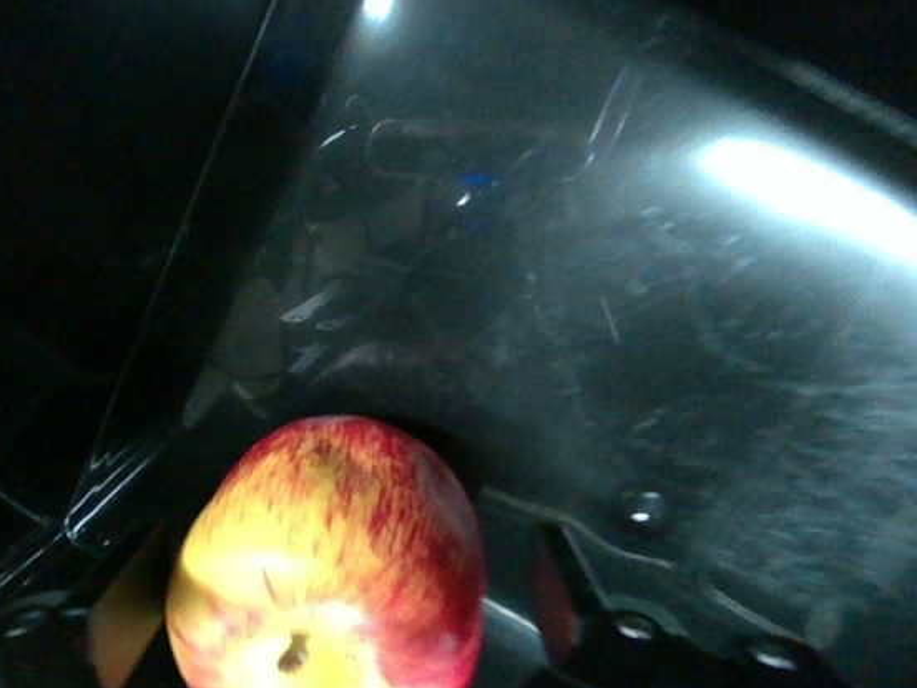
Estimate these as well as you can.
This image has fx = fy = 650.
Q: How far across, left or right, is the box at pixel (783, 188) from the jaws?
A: 10.4 cm to the right or so.
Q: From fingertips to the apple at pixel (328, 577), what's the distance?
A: 5.1 cm in a straight line.
